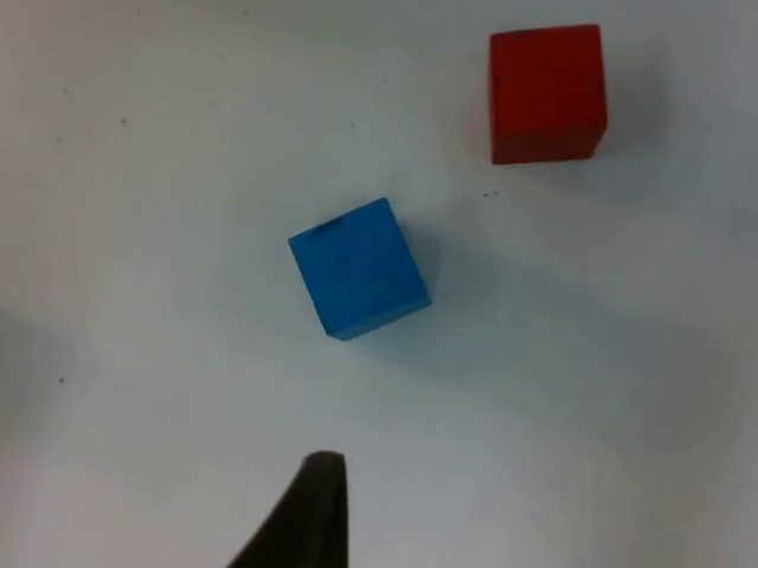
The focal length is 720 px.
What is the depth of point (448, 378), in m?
0.367
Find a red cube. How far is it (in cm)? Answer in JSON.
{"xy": [547, 91], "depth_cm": 33.1}
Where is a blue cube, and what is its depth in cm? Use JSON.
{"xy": [358, 266], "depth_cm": 33.3}
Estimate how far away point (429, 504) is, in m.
0.359
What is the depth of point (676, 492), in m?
0.345
